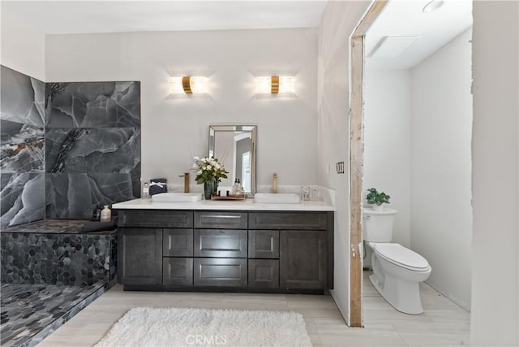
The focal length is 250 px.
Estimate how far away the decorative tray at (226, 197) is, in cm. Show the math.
Edges: (211, 198), (245, 197)
True span ≈ 35.6 cm
Span in pixels = sqrt((245 - 211)^2 + (198 - 197)^2) = 34 px
Distance = focal length * true span / span in pixels = 250 * 35.6 / 34 = 261.8 cm
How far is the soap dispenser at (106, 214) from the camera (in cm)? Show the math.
Edges: (105, 205), (105, 221)
True span ≈ 17.1 cm
Span in pixels = 221 - 205 = 16 px
Distance = focal length * true span / span in pixels = 250 * 17.1 / 16 = 267.2 cm
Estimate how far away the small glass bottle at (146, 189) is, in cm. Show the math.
Edges: (145, 182), (145, 198)
True span ≈ 18.3 cm
Span in pixels = 198 - 182 = 16 px
Distance = focal length * true span / span in pixels = 250 * 18.3 / 16 = 285.9 cm
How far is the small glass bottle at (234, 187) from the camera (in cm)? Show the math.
Edges: (236, 178), (234, 195)
True span ≈ 18.0 cm
Span in pixels = sqrt((236 - 234)^2 + (195 - 178)^2) = 17 px
Distance = focal length * true span / span in pixels = 250 * 18.0 / 17 = 264.7 cm
